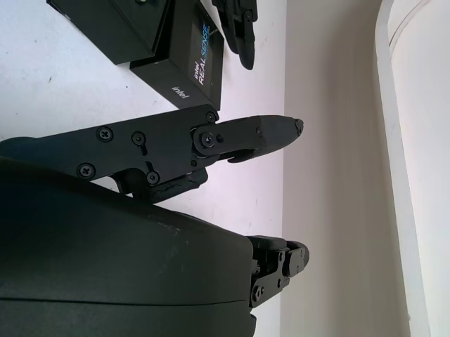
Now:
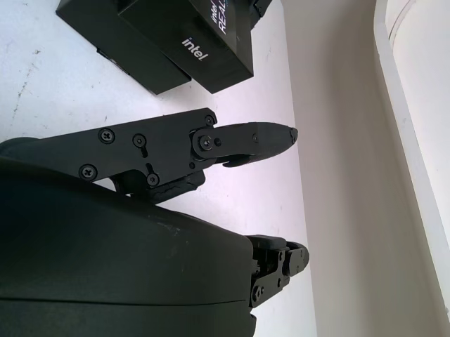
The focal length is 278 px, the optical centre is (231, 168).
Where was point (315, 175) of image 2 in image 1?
[299, 172]
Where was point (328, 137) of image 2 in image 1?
[317, 136]
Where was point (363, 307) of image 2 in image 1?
[330, 308]
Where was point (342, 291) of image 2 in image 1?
[311, 290]
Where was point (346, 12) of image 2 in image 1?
[350, 12]
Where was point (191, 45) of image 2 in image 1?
moved
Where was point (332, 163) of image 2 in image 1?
[317, 162]
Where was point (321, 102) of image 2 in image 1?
[314, 99]
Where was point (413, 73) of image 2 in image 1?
[408, 81]
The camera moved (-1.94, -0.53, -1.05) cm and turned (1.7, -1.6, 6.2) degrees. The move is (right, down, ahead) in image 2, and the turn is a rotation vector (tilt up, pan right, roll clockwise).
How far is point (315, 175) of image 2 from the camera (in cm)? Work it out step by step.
In image 1: (299, 172)
Lens distortion: small
Corrected for the turn = (299, 172) rotated by (-1.7, 1.6, -6.2) degrees = (308, 172)
Disparity in x = 308 - 315 = -7 px, too small to triangulate
Depth by eye: about 60.5 cm
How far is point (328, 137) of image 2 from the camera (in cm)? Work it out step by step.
In image 1: (317, 136)
Lens distortion: small
Corrected for the turn = (317, 136) rotated by (-1.7, 1.6, -6.2) degrees = (322, 135)
Disparity in x = 322 - 328 = -6 px, too small to triangulate
Depth by eye: about 61.6 cm
